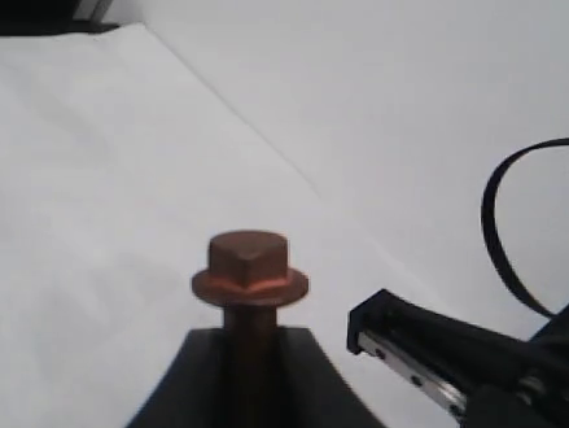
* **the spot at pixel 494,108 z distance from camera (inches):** 27.0
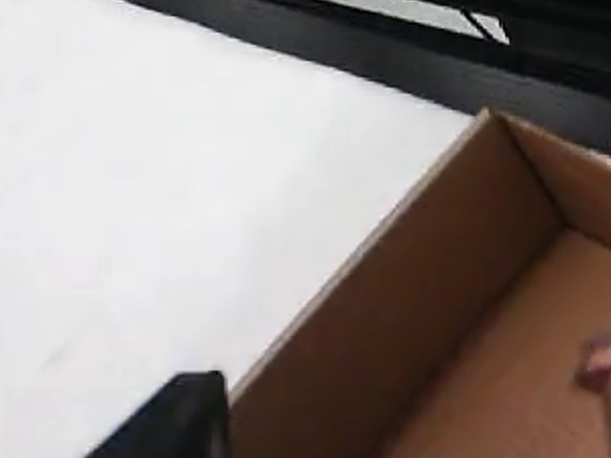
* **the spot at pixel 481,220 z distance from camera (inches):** 10.4
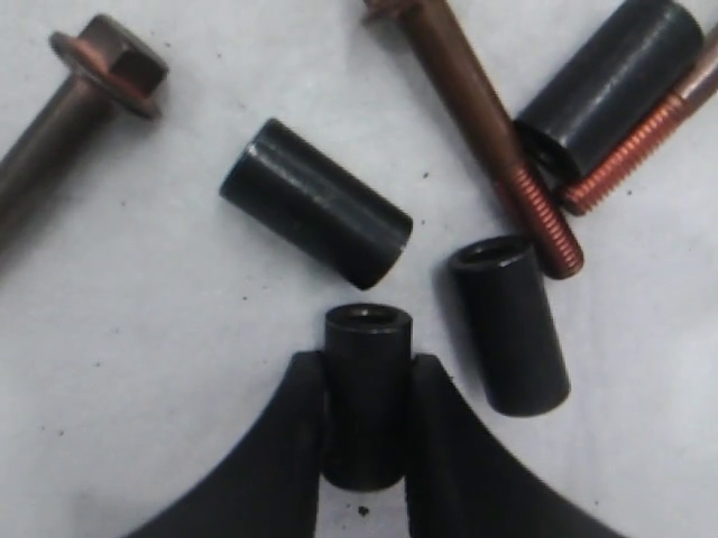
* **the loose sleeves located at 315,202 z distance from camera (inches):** 3.9
